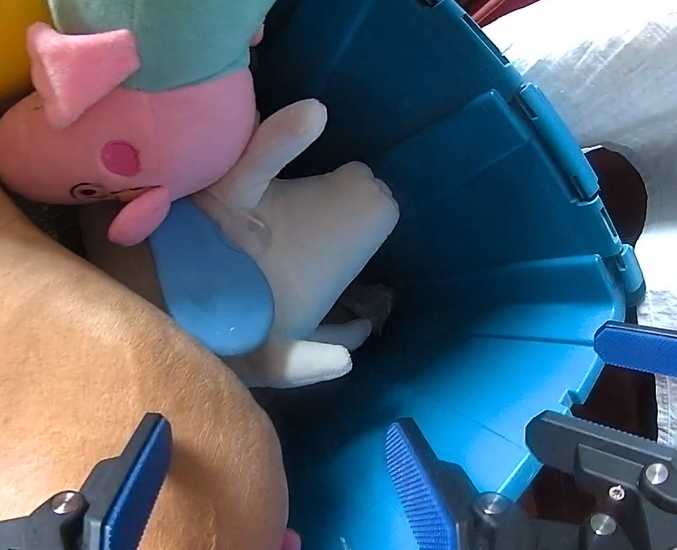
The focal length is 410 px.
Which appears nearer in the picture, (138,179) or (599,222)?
(138,179)

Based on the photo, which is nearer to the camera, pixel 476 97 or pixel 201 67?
pixel 201 67

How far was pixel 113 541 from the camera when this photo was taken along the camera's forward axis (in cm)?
5.6

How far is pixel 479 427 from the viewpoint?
175 mm

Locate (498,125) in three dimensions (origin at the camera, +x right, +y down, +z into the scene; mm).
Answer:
(71, -66, 162)

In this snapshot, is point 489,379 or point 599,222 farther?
point 489,379

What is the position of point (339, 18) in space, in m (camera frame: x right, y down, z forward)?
(0.005, -0.124, 0.169)

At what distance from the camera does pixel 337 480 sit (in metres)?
0.213

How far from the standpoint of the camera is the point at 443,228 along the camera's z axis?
9.28 inches

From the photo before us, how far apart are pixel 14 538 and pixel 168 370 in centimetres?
6.6

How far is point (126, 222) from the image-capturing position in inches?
5.28

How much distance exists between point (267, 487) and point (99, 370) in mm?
63

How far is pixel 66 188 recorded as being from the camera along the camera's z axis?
5.00 inches

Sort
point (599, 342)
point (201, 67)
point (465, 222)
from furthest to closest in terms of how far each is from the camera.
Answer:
point (465, 222)
point (599, 342)
point (201, 67)

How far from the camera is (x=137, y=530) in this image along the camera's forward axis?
6.9cm

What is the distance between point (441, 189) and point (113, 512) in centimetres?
20.4

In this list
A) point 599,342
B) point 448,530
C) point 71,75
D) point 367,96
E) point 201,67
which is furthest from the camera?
point 367,96

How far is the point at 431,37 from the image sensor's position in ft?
0.494

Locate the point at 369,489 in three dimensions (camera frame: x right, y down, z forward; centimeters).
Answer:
(1.9, 11.0, 19.2)

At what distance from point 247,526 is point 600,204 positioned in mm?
186

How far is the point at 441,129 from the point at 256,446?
15.9 centimetres

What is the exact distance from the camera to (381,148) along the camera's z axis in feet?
0.714

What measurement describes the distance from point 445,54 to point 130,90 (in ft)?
0.409
